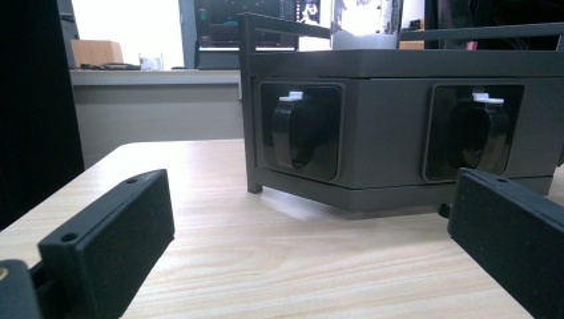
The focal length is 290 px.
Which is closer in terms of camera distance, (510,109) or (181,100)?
(510,109)

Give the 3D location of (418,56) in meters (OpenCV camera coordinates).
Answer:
(0.091, -0.069, 0.191)

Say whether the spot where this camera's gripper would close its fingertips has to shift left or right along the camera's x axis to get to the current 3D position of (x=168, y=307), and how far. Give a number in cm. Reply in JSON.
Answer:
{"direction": "left", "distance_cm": 6.5}

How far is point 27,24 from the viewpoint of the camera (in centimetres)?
105.8

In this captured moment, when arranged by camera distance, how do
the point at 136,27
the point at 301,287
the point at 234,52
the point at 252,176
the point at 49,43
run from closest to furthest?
the point at 301,287, the point at 252,176, the point at 49,43, the point at 234,52, the point at 136,27

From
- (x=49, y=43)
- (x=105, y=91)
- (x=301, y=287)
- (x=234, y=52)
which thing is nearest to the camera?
(x=301, y=287)

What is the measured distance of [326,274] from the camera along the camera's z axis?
164mm

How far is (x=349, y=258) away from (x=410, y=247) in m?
0.044

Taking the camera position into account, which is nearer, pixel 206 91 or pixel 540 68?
pixel 540 68

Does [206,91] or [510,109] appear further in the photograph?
[206,91]

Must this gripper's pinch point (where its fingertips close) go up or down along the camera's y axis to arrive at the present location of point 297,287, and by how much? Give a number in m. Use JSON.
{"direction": "down", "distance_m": 0.061}

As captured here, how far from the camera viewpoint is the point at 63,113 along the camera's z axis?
117.4 centimetres

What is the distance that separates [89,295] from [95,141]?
69.07 inches

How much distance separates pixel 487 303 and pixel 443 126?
0.114m

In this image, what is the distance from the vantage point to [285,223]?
0.729 ft

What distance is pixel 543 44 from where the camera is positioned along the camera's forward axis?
1255 millimetres

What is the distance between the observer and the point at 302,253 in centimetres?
18.4

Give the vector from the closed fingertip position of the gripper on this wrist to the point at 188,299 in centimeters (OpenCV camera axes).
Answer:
(-5.7, 6.4, 3.3)

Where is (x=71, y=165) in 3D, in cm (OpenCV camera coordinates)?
(-89.4, 2.3, 121.6)

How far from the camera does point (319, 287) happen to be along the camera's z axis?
154 mm

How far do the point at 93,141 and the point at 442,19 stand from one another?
1.884 metres

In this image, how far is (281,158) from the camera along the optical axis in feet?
0.692

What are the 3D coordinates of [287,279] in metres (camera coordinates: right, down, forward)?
(0.003, 0.067, 0.160)

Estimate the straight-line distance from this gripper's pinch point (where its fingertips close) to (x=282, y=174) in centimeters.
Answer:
13.2

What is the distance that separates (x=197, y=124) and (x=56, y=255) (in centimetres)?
160.6

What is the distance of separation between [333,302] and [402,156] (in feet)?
0.380

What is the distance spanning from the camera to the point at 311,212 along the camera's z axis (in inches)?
9.62
